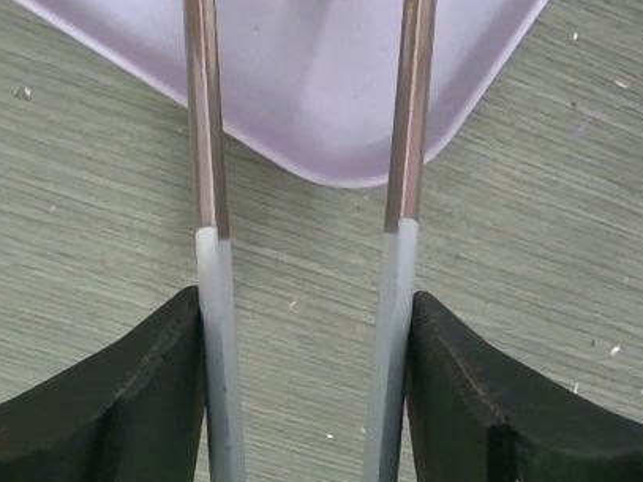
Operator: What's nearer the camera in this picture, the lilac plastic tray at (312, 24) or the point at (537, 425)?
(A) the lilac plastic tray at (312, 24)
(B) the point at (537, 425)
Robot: (B)
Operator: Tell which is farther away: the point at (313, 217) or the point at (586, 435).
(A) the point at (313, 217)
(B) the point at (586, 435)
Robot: (A)
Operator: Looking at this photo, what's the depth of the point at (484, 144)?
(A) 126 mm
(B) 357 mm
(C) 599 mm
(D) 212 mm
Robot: (D)
